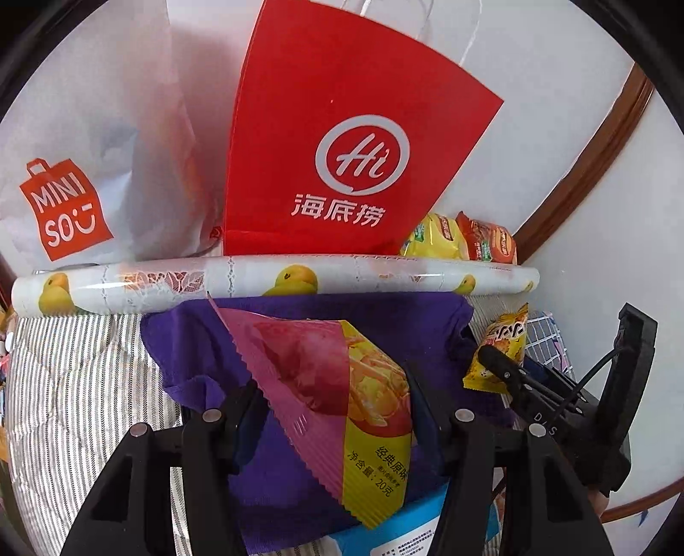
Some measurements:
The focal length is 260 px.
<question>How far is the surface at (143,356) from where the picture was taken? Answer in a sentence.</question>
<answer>The surface at (143,356) sits 7.6 inches from the camera.</answer>
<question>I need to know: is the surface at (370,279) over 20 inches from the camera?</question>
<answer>No.</answer>
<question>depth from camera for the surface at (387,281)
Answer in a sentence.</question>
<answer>From where the picture was taken, the surface at (387,281) is about 11.1 inches away.</answer>
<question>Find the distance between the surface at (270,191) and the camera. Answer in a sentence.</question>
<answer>The surface at (270,191) appears at a camera distance of 8.6 inches.</answer>
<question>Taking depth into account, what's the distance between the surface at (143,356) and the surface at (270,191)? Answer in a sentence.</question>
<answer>A string stretched from the surface at (143,356) to the surface at (270,191) would measure 7.7 inches.</answer>
